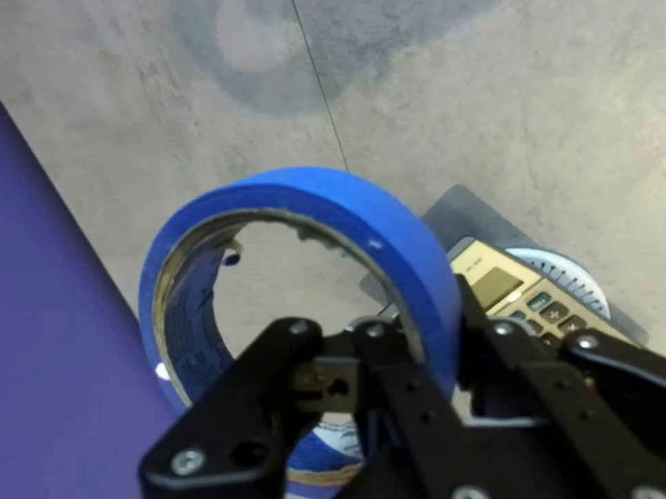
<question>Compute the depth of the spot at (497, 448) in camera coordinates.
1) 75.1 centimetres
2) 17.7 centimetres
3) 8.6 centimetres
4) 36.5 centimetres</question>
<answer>3)</answer>
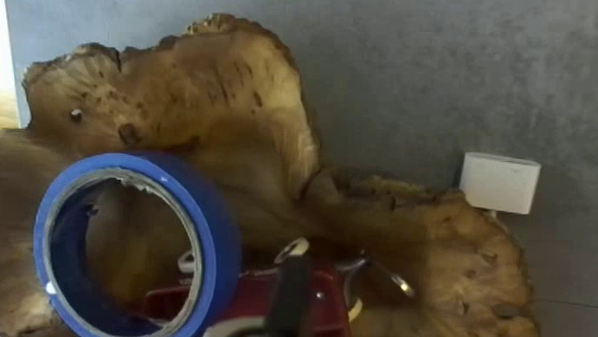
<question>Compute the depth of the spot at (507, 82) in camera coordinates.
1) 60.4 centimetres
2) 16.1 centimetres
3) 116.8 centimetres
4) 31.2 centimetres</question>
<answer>4)</answer>
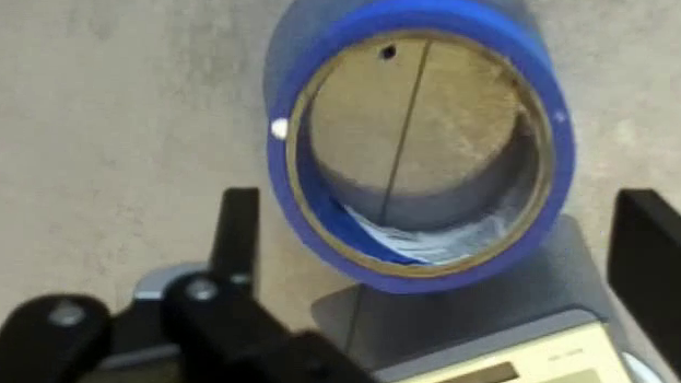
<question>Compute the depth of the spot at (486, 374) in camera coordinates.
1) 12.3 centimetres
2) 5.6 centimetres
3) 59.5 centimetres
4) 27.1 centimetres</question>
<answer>4)</answer>
